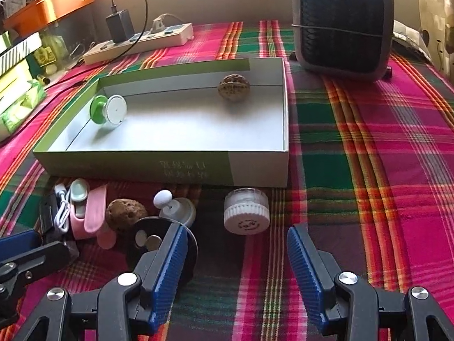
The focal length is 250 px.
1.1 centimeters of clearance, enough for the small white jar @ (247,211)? no
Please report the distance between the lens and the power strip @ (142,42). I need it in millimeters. ~431 millimeters
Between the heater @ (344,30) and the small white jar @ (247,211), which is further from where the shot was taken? the heater
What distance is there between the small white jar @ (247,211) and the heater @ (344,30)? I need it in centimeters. ~21.9 centimeters
